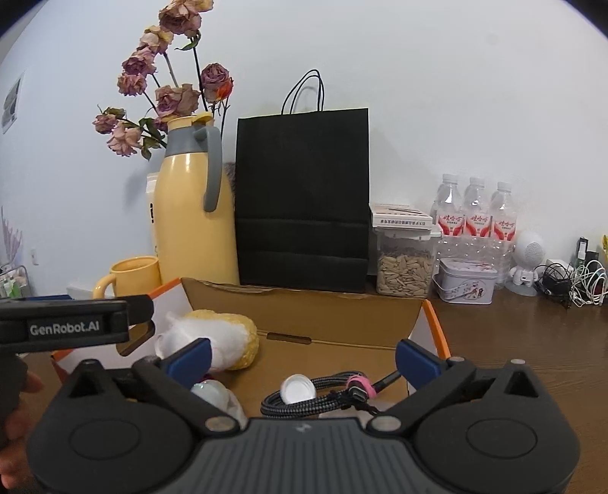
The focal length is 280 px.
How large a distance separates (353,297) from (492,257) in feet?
1.21

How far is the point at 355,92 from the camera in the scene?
49.6 cm

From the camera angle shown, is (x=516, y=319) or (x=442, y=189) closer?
(x=516, y=319)

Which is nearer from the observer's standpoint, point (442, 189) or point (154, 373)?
point (154, 373)

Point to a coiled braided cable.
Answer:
(323, 399)

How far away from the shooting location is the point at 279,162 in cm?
48.2

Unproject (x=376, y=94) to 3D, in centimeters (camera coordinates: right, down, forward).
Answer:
(14.9, -37.2, 48.7)

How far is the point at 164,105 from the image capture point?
1.257ft

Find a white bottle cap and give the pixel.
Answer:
[297,388]

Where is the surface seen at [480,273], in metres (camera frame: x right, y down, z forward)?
(0.306, -0.001, 0.425)

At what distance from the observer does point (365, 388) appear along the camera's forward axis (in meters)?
0.18

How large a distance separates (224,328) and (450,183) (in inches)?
19.20

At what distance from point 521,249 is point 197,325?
0.59 m

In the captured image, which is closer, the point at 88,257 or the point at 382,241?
the point at 382,241

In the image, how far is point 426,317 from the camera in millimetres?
274

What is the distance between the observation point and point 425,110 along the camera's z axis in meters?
0.47

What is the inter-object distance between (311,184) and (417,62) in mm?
373

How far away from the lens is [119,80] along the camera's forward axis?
387 millimetres

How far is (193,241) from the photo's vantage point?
1.312 ft
